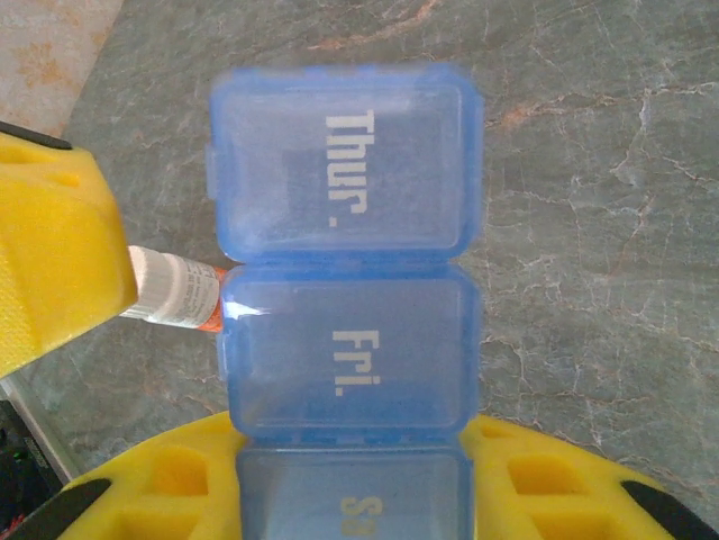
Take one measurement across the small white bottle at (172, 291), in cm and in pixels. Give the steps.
Actual size ~ 4.3 cm
Edge pixels: (168, 325), (178, 256)
Size in pixels = sqrt((178 - 168)**2 + (325 - 256)**2) = 70 px
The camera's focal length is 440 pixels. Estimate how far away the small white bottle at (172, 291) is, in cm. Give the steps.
Depth = focal length * actual size / size in pixels = 440 * 4.3 / 70 = 27.0 cm
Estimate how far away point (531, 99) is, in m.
0.24
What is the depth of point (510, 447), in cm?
7.3
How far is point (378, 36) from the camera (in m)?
0.31
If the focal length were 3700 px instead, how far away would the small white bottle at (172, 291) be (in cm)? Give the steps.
Depth = focal length * actual size / size in pixels = 3700 * 4.3 / 70 = 227.3 cm
